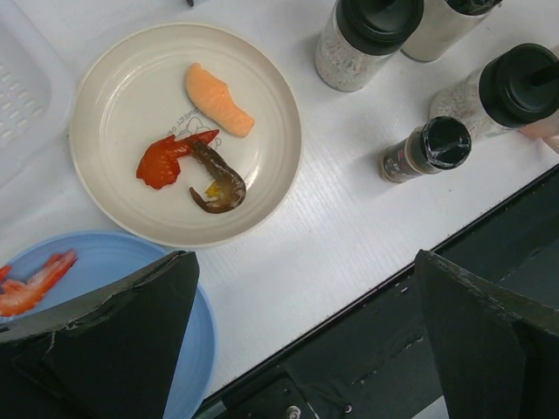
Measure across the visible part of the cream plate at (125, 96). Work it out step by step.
True span ≈ 20.0 cm
Edges: (157, 242), (218, 28)
Apparent span = √((218 - 157)² + (242 - 28)²) = 223 px
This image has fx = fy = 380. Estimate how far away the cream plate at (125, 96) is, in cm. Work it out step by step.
Depth = focal length · true span / apparent span = 380 · 20.0 / 223 = 34.1 cm
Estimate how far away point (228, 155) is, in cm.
35.7
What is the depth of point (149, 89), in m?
0.344
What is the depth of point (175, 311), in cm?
12.7
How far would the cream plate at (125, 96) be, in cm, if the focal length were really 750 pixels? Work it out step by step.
Depth = focal length · true span / apparent span = 750 · 20.0 / 223 = 67.3 cm
